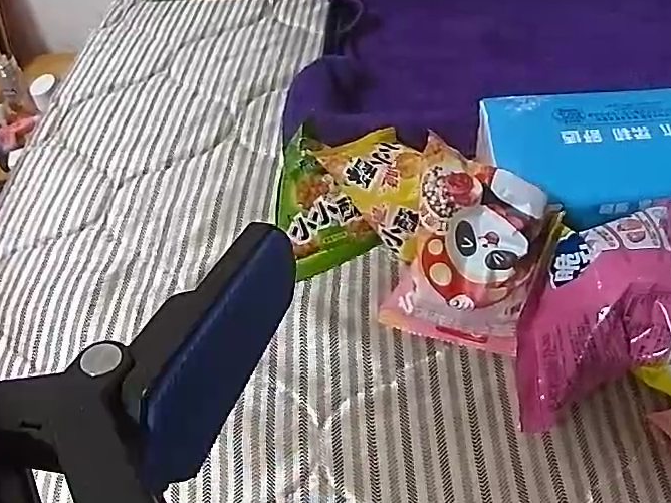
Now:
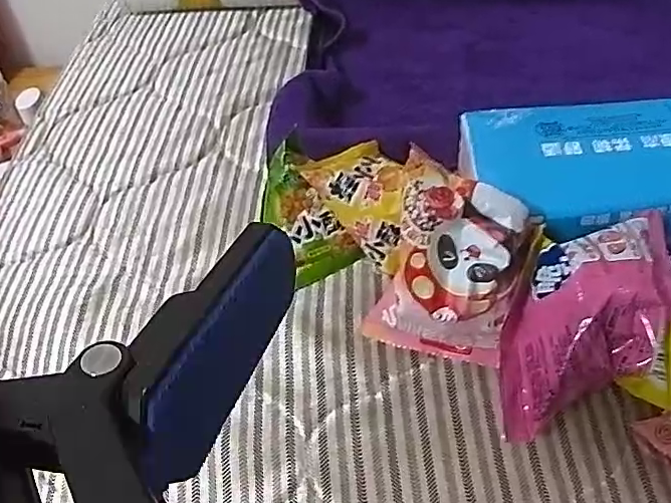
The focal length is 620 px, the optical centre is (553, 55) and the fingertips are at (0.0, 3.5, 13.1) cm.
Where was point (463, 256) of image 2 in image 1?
[482, 243]
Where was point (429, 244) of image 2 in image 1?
[447, 231]
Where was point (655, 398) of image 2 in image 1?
out of view
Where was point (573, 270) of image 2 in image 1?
[591, 258]
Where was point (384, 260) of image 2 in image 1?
[401, 247]
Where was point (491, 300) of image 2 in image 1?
[509, 288]
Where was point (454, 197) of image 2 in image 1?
[473, 183]
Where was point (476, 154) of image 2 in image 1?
[495, 141]
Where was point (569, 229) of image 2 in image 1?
[587, 217]
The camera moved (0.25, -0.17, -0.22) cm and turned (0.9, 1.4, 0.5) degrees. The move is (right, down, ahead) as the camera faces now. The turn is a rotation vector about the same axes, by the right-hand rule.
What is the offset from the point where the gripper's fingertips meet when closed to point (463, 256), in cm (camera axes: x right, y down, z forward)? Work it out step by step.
In image 1: (482, 243)
Lens distortion: small
Without the rotation = (482, 243) rotated by (-0.9, -1.4, -0.5) degrees = (468, 255)
Shift in x = 468 - 463 = 5 px, too small to triangulate
Estimated depth ≈ 25.8 cm
Right of the camera ≈ -3.9 cm
Down from the camera ≈ 8.8 cm
Offset = (right, down, depth) - fingertips = (-3.9, 8.8, 25.8) - (0.0, 3.5, 13.1) = (-3.9, 5.3, 12.7) cm
Would closing now pinch that exact spot? no
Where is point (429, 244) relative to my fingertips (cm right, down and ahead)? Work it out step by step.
In image 1: (447, 231)
Lens distortion: small
Without the rotation = (447, 231) rotated by (-0.9, -1.4, -0.5) degrees = (432, 243)
Shift in x = 432 - 429 = 3 px, too small to triangulate
Estimated depth ≈ 25.3 cm
Right of the camera ≈ -5.3 cm
Down from the camera ≈ 8.1 cm
Offset = (right, down, depth) - fingertips = (-5.3, 8.1, 25.3) - (0.0, 3.5, 13.1) = (-5.3, 4.6, 12.2) cm
Would closing now pinch that exact spot? no
